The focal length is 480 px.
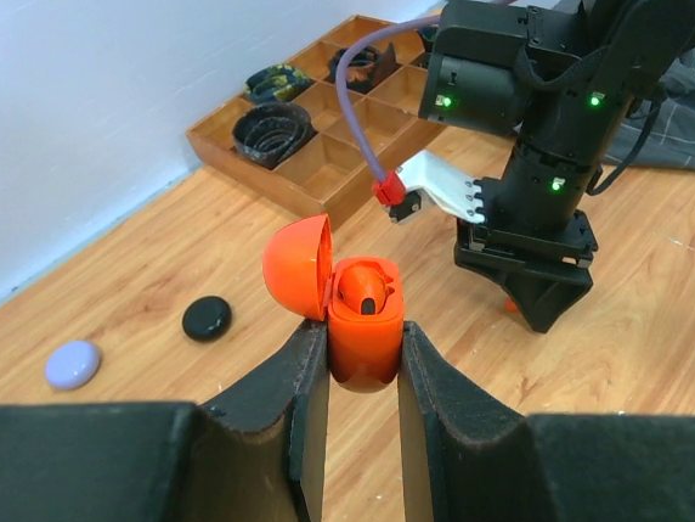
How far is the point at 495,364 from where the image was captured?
15.62 inches

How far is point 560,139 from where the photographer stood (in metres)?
0.273

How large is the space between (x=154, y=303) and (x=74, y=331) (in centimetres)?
8.9

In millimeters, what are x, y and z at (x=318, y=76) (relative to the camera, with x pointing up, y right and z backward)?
(280, -43, -725)

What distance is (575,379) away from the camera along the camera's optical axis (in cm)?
37.4

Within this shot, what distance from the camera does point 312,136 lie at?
0.572 metres

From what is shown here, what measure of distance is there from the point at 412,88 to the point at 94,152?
0.416 m

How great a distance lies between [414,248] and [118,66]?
15.97 inches

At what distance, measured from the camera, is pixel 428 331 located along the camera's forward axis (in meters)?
0.430

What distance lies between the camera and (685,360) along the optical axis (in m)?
0.365

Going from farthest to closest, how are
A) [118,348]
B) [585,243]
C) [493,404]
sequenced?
1. [118,348]
2. [585,243]
3. [493,404]

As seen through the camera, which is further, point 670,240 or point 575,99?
point 670,240

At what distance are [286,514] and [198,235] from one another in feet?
1.757

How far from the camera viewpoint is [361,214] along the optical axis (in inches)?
21.30

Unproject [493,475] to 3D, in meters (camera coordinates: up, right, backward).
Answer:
(-0.021, 0.014, -0.045)

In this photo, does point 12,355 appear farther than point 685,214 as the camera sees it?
Yes

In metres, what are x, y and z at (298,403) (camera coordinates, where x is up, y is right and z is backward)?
(-0.024, -0.008, -0.081)

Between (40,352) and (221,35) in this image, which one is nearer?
(40,352)

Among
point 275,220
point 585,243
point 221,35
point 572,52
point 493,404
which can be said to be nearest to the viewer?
point 493,404

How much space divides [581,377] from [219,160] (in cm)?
48.4

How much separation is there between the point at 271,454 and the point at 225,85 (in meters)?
0.686

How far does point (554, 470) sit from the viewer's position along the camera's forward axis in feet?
0.105

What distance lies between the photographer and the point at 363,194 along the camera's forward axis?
0.540 m
